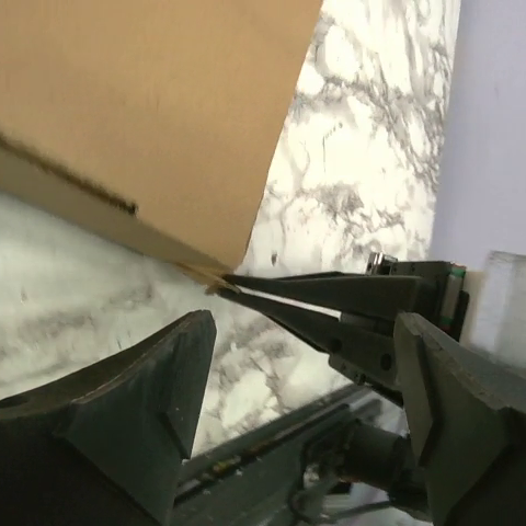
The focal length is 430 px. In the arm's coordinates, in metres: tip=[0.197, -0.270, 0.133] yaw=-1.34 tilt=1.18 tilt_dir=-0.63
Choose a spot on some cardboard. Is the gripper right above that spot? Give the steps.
Cardboard: at (125, 115)
Going straight down, the gripper lands at: (83, 280)
Error right in the image: about -0.023 m, after correcting for the viewing angle (in raw pixels, the point is right of the landing spot)
Error up in the image: about 0.069 m
Image right, in the arm's axes = (cos(yaw), sin(yaw)) = (cos(-1.34), sin(-1.34)) = (0.229, -0.973)
Image up, in the arm's axes = (-sin(yaw), cos(yaw)) = (0.973, 0.229)
Move = error right * image right + error up * image up = -0.023 * (0.229, -0.973) + 0.069 * (0.973, 0.229) = (0.062, 0.038) m
Goal = tip + move = (0.197, -0.270) + (0.062, 0.038) = (0.259, -0.232) m
Distance to move = sqrt(0.062^2 + 0.038^2) = 0.073 m
Lined up (within 0.02 m)? 0.073 >= 0.02, so no
